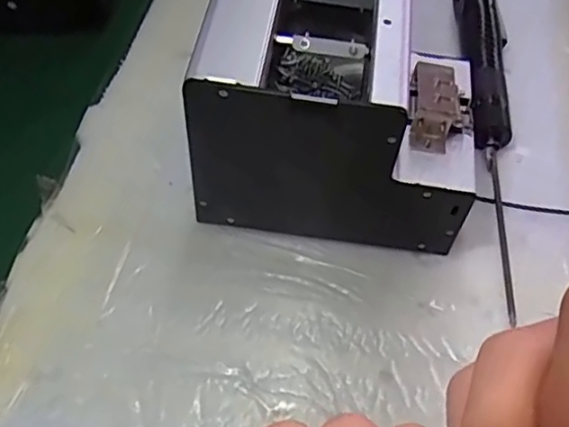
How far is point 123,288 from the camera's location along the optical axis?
43.7 cm

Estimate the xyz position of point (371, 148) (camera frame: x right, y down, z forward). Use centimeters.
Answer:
(5.1, -3.8, 37.0)

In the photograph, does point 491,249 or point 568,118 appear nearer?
point 491,249

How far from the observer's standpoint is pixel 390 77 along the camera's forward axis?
0.351 m

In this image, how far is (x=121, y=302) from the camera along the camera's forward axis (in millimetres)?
431

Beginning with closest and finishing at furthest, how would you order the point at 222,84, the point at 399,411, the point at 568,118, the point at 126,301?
the point at 222,84 → the point at 399,411 → the point at 126,301 → the point at 568,118

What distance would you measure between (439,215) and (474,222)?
6.5 cm

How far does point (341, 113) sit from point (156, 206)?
7.11 inches

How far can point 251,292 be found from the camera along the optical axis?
43.6 centimetres

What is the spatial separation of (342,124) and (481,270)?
0.540 feet

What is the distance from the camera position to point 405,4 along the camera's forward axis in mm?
390

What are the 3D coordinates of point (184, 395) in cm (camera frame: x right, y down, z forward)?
(-6.0, 11.0, 39.7)

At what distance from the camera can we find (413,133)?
16.26 inches

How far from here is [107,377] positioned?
1.323 feet

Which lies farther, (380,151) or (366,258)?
(366,258)

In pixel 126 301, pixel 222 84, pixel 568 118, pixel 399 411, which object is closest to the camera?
pixel 222 84

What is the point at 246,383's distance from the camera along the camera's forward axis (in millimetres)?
402

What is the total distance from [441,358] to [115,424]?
0.203 m

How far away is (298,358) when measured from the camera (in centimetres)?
41.1

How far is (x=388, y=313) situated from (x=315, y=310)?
0.162 ft

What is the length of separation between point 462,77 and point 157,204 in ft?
0.783

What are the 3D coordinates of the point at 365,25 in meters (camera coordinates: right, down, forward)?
(0.056, -0.129, 0.434)

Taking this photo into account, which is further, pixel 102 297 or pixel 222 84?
pixel 102 297
